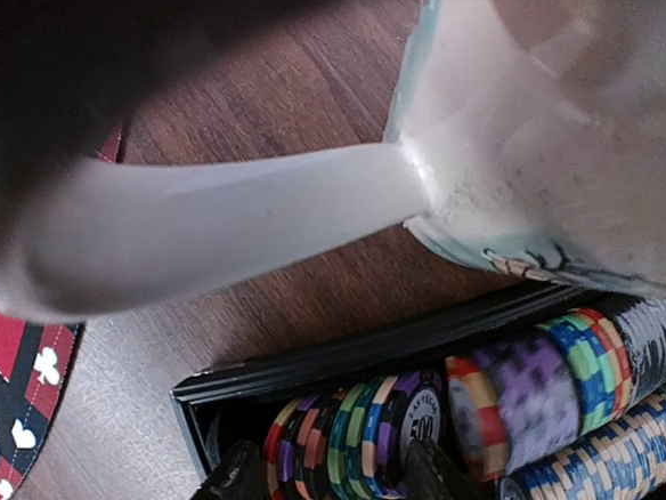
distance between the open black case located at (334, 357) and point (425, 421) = 29 mm
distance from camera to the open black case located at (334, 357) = 96 mm
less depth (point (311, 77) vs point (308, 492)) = point (308, 492)
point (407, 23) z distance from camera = 133 mm
